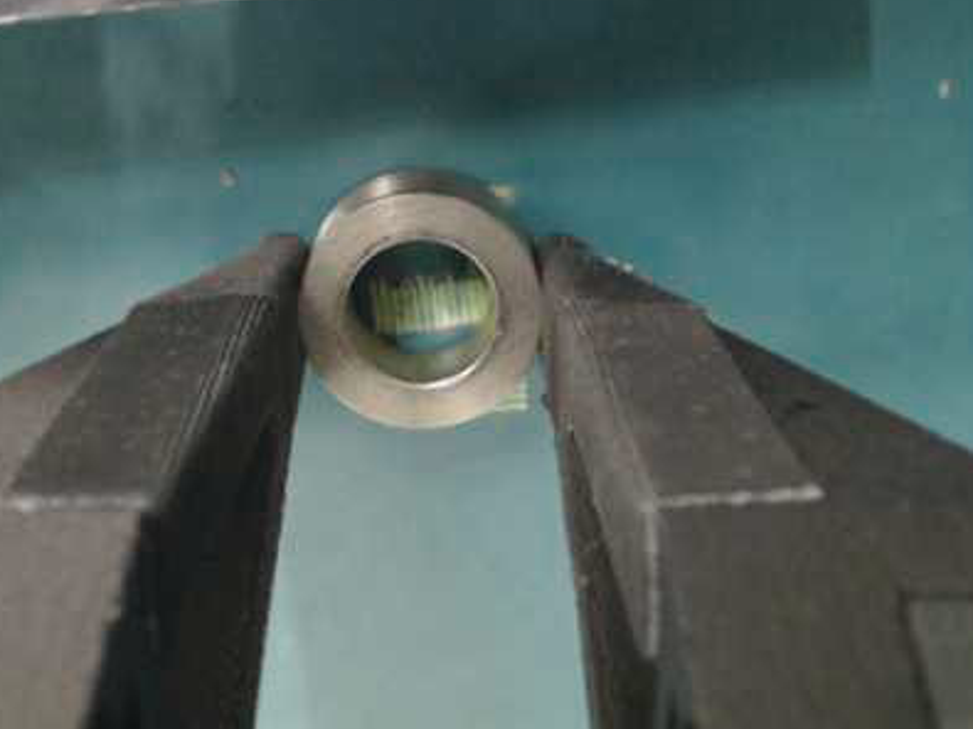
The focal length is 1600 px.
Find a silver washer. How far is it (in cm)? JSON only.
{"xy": [447, 210], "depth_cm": 15.5}
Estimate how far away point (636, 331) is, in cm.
12.2
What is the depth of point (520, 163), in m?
0.165
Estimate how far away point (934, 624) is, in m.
0.080
